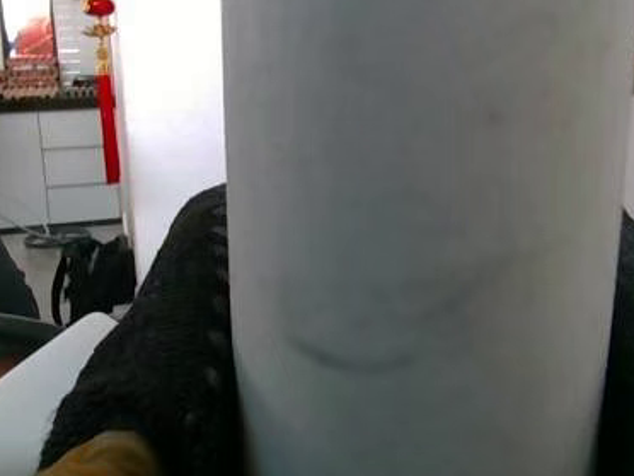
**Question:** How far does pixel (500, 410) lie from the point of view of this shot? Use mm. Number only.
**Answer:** 56

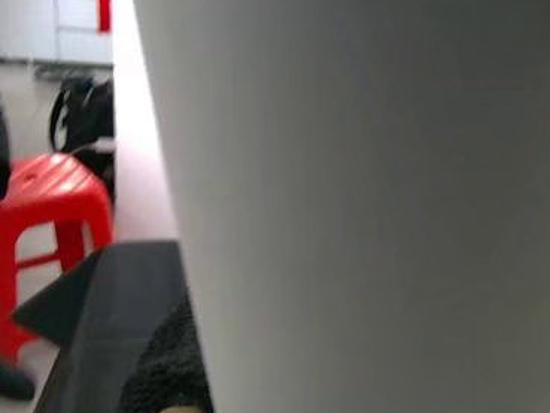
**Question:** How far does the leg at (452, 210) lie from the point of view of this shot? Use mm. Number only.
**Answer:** 43

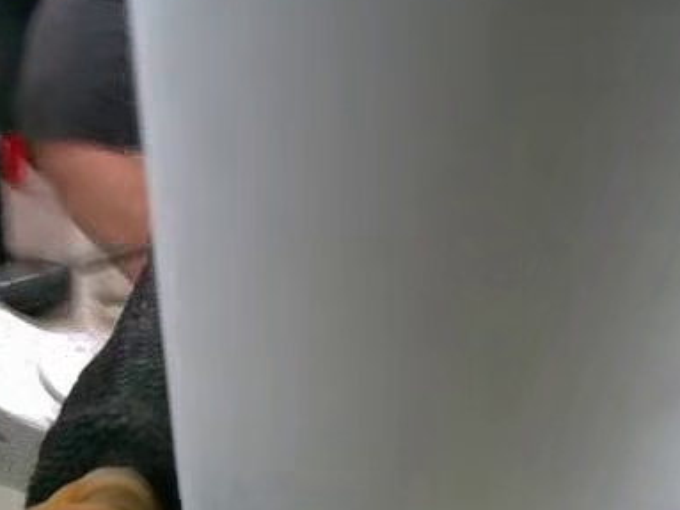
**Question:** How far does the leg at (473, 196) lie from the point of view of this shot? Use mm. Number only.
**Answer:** 46

